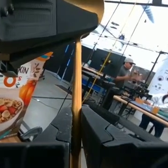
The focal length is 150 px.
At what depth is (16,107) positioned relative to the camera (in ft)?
1.502

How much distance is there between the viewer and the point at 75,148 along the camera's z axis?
0.088 metres

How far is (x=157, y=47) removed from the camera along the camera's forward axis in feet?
13.204

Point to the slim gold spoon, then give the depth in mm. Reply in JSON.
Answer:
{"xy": [76, 79], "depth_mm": 110}

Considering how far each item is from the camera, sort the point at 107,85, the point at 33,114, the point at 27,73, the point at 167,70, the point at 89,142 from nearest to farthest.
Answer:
1. the point at 89,142
2. the point at 27,73
3. the point at 33,114
4. the point at 107,85
5. the point at 167,70

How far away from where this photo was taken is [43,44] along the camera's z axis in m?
0.113

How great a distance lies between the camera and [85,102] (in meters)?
2.466

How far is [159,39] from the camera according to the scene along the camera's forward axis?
13.228ft

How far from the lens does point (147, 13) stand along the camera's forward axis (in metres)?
4.072

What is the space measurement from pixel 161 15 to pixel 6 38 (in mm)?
4611

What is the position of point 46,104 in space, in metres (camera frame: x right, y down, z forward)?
(-0.810, 0.435, 3.171)

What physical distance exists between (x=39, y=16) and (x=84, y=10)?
3.9 centimetres

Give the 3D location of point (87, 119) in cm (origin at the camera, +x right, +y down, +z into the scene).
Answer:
(0.1, 1.9, 8.3)

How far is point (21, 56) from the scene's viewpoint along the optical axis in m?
0.128

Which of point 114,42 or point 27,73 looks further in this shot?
point 114,42

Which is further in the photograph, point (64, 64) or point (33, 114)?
point (64, 64)

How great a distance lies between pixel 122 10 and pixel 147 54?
54.72 inches

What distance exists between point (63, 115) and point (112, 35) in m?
4.604
